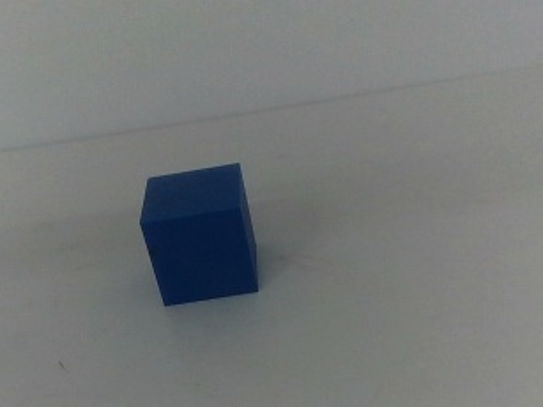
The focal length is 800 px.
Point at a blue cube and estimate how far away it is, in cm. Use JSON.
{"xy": [195, 209], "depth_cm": 39.6}
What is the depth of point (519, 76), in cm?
59.7
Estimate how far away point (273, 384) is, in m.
0.36
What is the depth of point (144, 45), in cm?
60.7
